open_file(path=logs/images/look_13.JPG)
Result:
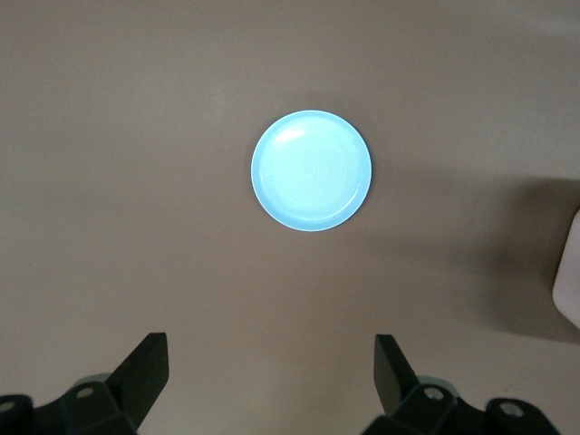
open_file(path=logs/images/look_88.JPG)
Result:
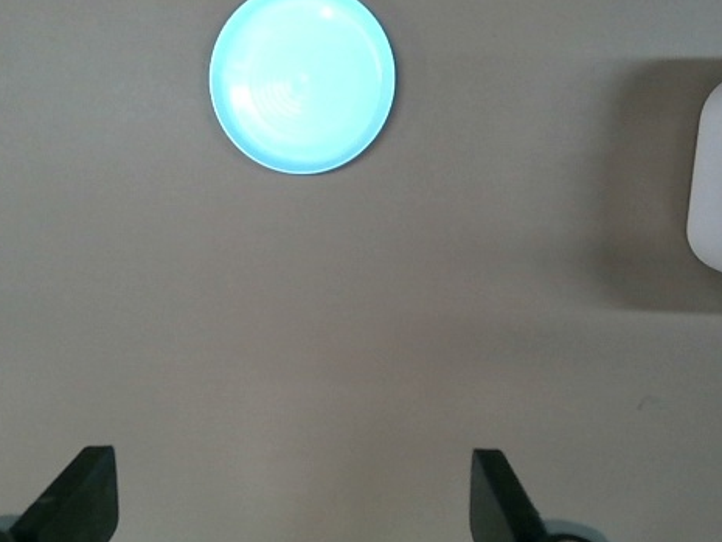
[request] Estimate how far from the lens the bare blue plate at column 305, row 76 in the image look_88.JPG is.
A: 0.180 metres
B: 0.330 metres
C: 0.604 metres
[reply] C: 0.604 metres
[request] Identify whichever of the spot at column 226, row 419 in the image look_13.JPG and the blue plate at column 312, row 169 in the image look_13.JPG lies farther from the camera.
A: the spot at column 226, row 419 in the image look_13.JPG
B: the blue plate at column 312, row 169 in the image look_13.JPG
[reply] A: the spot at column 226, row 419 in the image look_13.JPG
